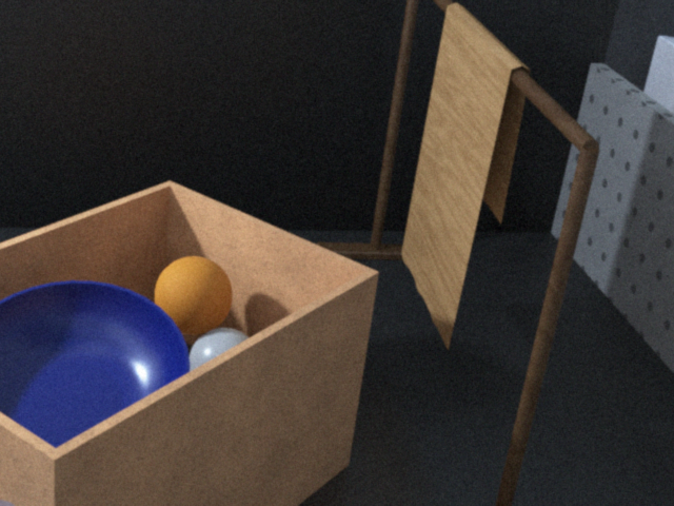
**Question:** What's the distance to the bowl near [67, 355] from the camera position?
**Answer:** 91.7 cm.

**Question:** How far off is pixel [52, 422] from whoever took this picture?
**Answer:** 86.9 cm.

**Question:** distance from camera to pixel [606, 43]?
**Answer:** 150.5 cm.

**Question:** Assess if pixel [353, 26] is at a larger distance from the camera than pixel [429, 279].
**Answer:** Yes.

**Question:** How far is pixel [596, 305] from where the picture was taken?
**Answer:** 144.2 cm.

